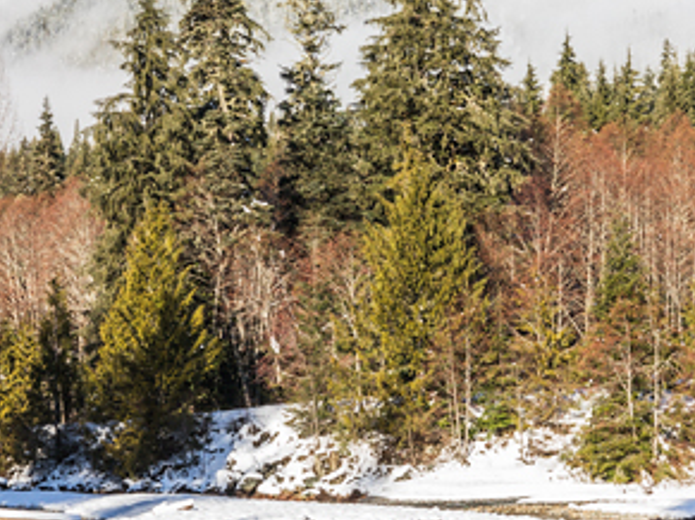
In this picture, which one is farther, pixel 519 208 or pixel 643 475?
pixel 519 208

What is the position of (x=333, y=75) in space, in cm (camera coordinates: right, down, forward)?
(-72, -1015, 6491)

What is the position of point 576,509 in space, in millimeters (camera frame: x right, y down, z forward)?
(7225, 7849, 35097)

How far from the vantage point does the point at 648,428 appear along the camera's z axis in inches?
1666

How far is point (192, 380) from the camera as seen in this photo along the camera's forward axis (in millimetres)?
49784

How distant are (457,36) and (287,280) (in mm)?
16358

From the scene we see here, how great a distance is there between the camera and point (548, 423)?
4724 centimetres

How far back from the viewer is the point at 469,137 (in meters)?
51.5

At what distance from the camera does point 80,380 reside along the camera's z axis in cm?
5662

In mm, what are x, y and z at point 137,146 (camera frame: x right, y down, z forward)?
(-10154, -5402, 56974)

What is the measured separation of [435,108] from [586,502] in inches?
825

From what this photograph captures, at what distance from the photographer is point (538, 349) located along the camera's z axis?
46.7 m

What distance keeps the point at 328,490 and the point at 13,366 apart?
17.5 metres

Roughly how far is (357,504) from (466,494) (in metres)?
4.81

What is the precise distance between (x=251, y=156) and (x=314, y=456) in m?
17.4

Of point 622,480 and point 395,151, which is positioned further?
point 395,151

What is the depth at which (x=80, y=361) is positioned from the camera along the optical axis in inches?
2273

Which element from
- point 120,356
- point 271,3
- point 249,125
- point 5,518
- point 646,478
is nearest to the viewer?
point 5,518

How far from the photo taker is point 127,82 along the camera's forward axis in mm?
58945

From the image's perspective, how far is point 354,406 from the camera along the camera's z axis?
158 feet

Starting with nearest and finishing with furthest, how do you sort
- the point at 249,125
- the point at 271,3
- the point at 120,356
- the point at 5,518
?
the point at 5,518 → the point at 120,356 → the point at 249,125 → the point at 271,3

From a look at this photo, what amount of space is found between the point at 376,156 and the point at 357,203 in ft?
14.1

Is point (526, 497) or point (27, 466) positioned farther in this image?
point (27, 466)
